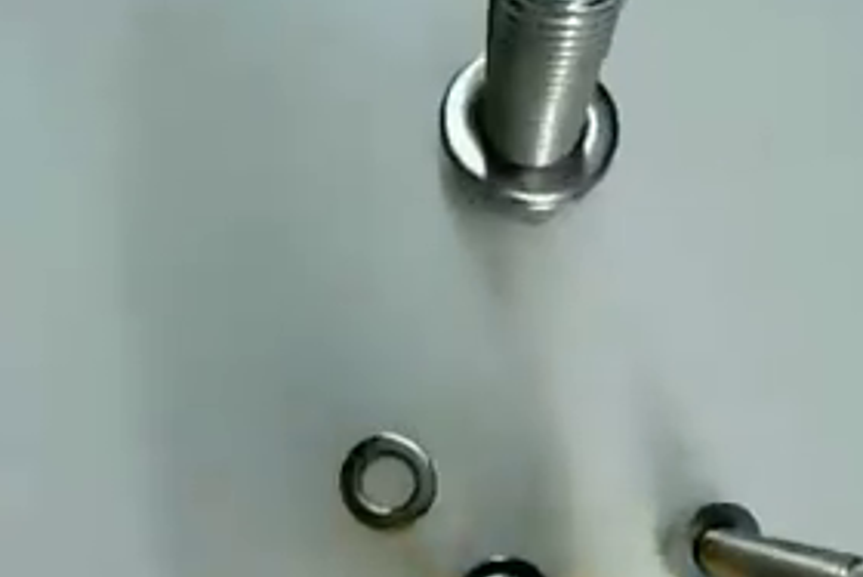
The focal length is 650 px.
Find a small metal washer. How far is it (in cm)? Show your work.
Pixel: (383, 445)
Edge pixels: (340, 481), (436, 481)
Size in pixels = 436 - 340 = 96 px
Real size ≈ 2.0 cm
Distance from the camera = focal length * real size / size in pixels = 650 * 2.0 / 96 = 13.5 cm
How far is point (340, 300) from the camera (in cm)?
13.7
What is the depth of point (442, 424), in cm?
13.2
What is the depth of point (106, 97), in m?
0.150
